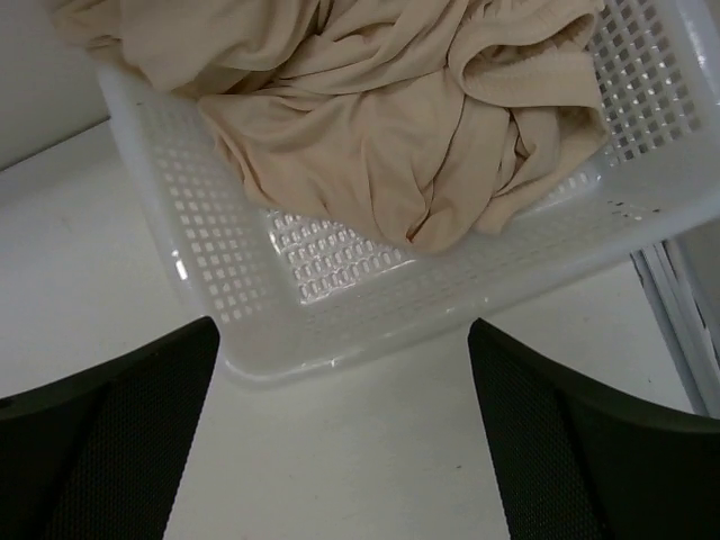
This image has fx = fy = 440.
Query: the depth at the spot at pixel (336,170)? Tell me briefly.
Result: I'd estimate 13.6 in.
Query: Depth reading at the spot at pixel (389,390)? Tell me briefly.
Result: Close to 14.8 in.
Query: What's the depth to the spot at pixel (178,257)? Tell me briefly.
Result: Close to 11.2 in.
